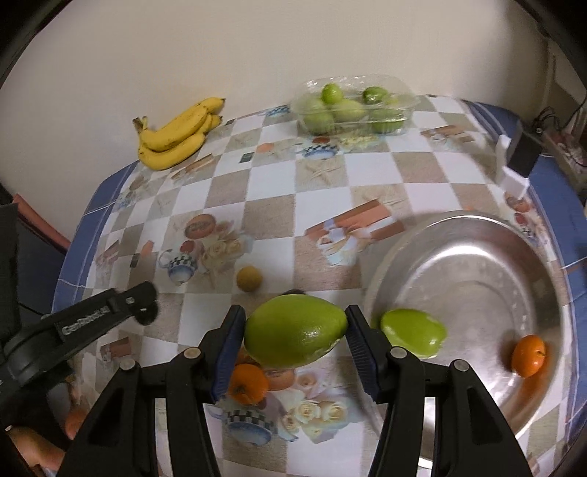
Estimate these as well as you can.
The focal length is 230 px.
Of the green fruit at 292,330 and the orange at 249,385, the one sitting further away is the orange.
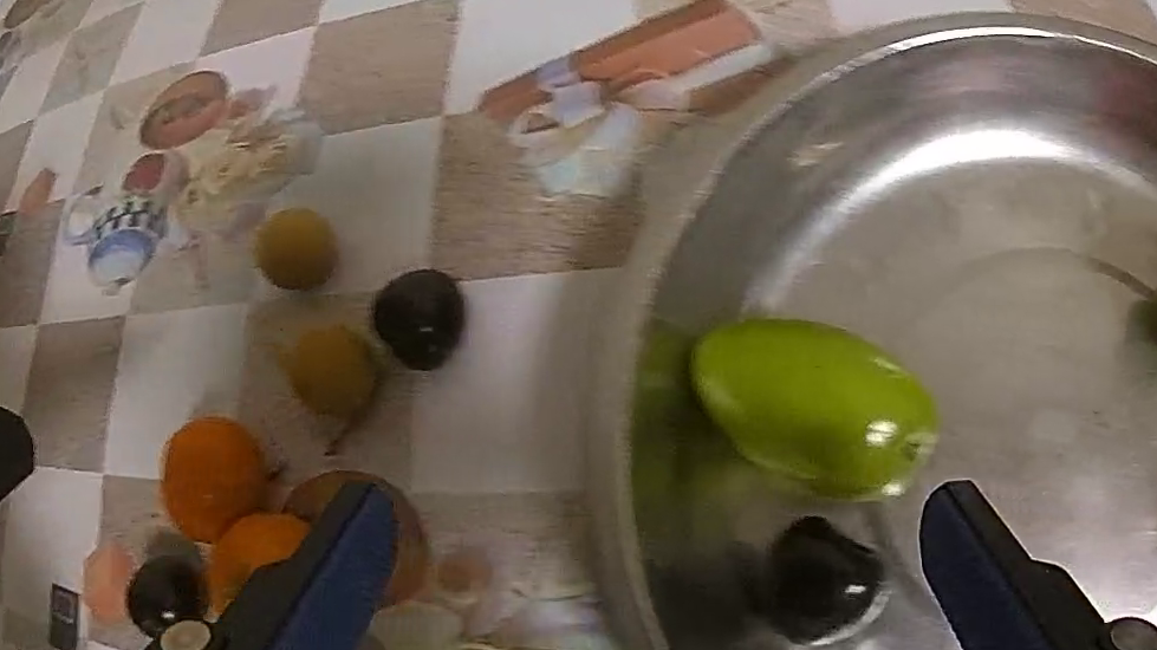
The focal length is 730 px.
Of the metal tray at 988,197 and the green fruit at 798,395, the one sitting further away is the metal tray.
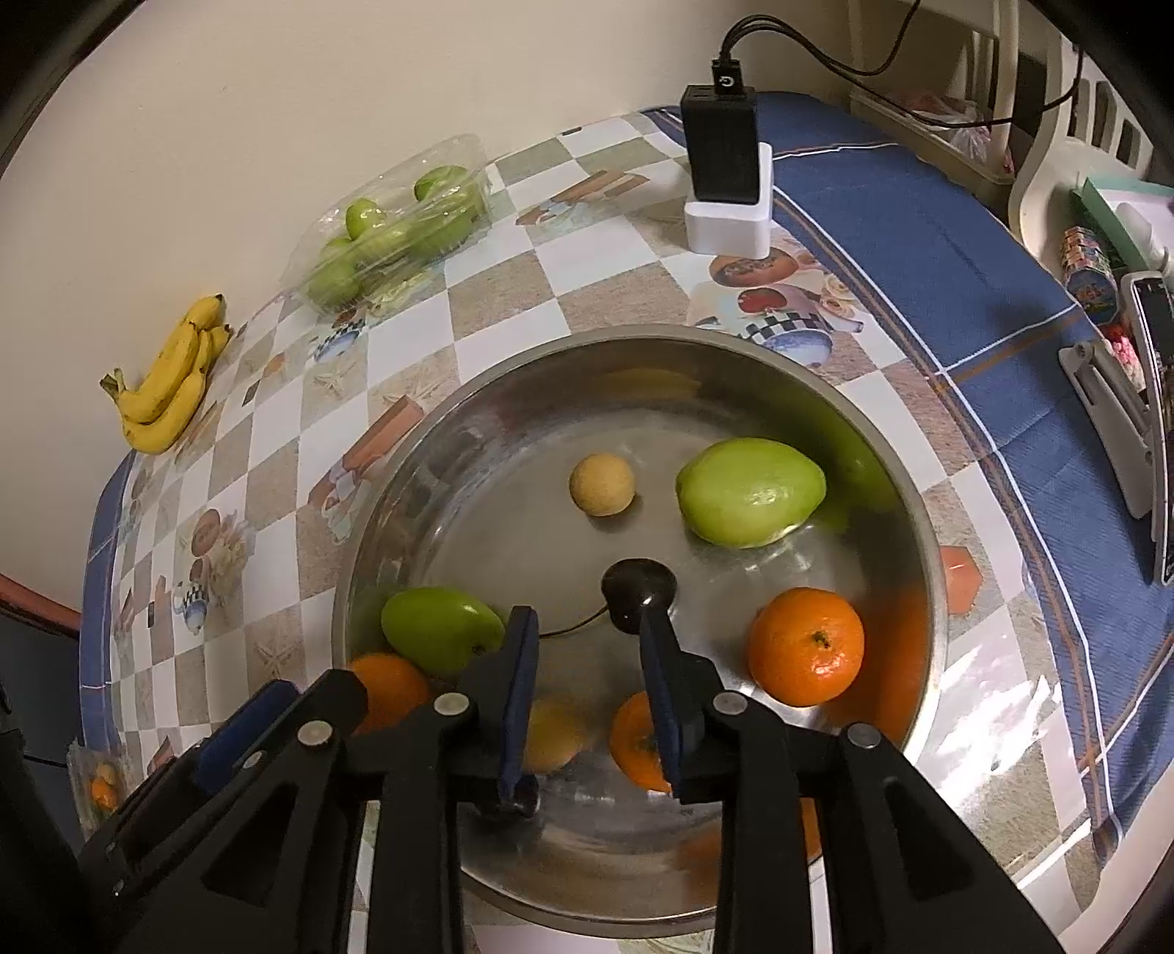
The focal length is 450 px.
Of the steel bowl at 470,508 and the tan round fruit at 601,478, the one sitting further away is the steel bowl.
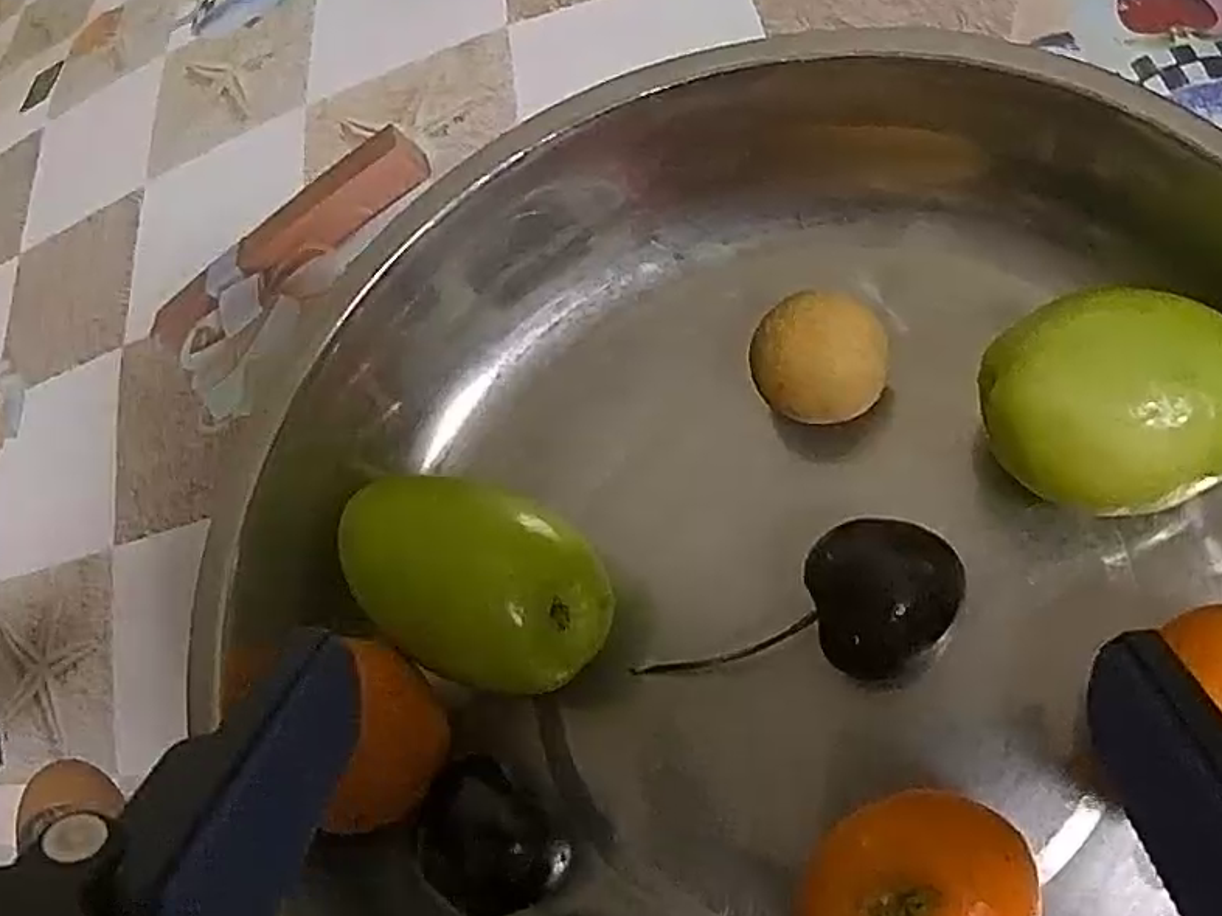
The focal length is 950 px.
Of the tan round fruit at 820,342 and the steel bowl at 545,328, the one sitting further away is the steel bowl.
